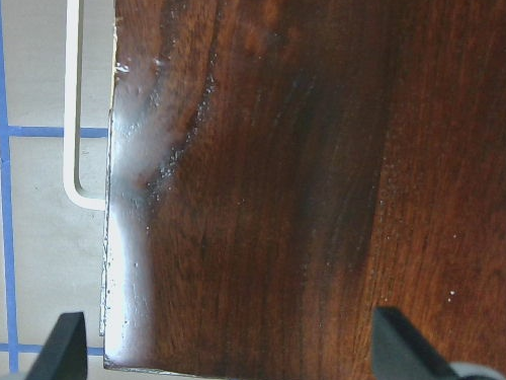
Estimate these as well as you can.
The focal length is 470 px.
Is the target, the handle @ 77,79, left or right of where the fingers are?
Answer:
left
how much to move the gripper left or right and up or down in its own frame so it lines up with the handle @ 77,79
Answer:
8.4 cm to the left, 8.7 cm up
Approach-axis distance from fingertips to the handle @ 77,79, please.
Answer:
14.8 cm
